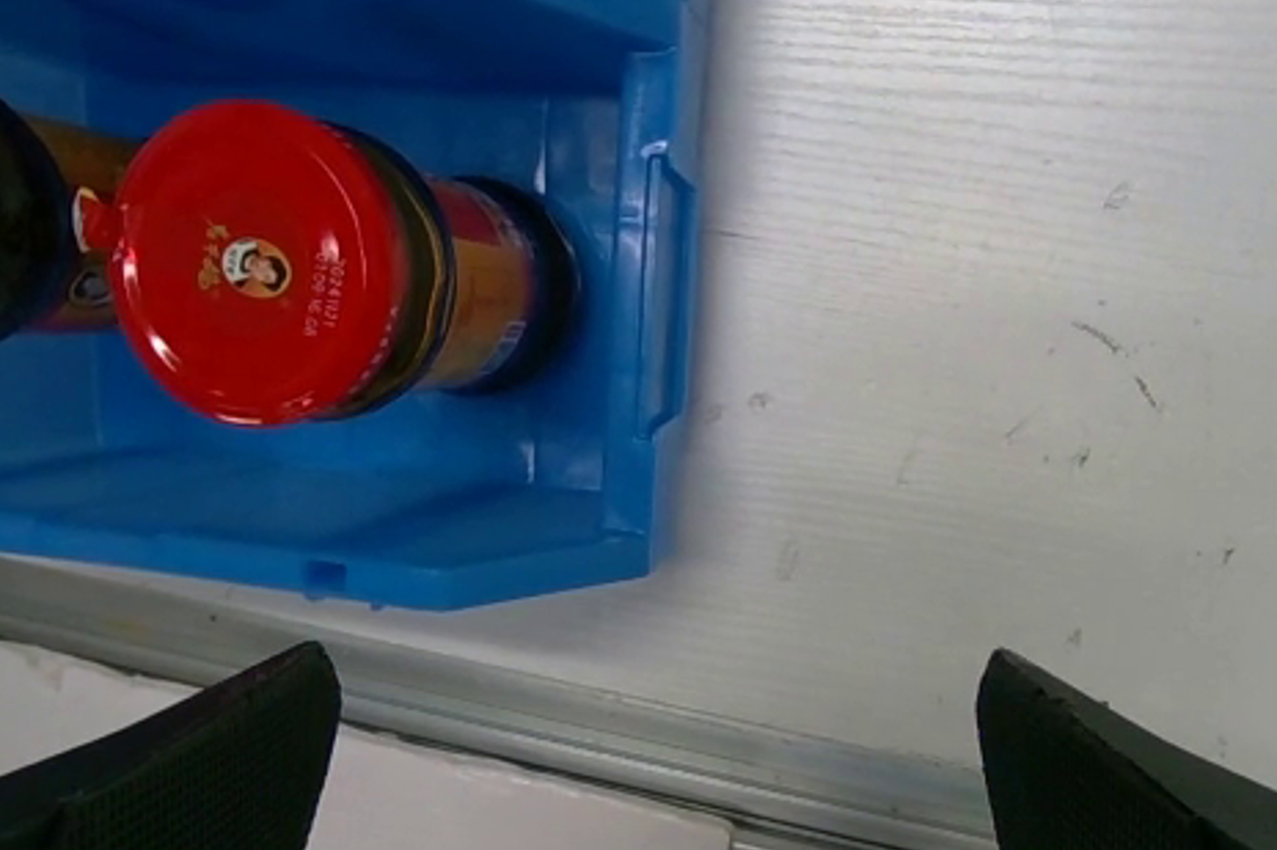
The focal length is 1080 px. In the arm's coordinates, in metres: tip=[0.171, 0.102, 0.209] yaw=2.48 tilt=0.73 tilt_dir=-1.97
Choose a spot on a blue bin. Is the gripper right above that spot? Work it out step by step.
Blue bin: pixel (518, 64)
Spot straight below the gripper: (824, 490)
Error right in the picture ≈ -0.085 m
Error up in the picture ≈ 0.122 m
Picture right, in the arm's axes = (cos(yaw), sin(yaw)) = (cos(2.48), sin(2.48)) = (-0.789, 0.614)
Picture up, in the arm's axes = (-sin(yaw), cos(yaw)) = (-0.614, -0.789)
Move = error right × picture right + error up × picture up = -0.085 × (-0.789, 0.614) + 0.122 × (-0.614, -0.789) = (-0.008, -0.148) m
New position = tip + move = (0.171, 0.102) + (-0.008, -0.148) = (0.163, -0.046) m
Length of the move = √((-0.008)² + (-0.148)²) = 0.148 m
Lined up (within 0.02 m)? 0.148 ≥ 0.02, so no
